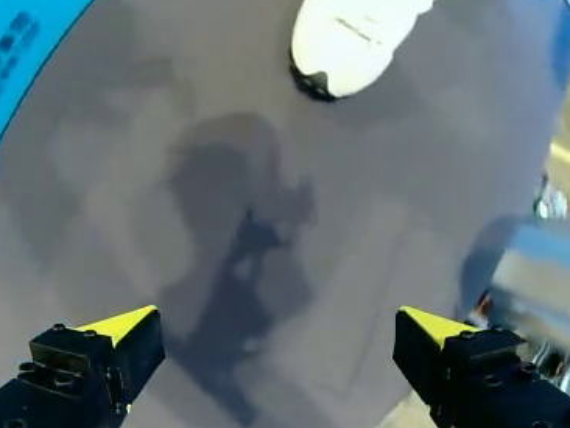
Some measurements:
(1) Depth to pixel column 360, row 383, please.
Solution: about 0.395 m
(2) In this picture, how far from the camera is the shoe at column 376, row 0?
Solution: about 0.247 m
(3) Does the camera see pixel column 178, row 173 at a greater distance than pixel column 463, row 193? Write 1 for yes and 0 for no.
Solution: 0
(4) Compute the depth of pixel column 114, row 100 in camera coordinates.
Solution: about 0.296 m
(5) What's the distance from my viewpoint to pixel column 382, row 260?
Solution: about 0.372 m
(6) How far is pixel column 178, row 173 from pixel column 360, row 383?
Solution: about 0.350 m
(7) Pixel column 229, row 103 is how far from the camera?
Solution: about 0.319 m
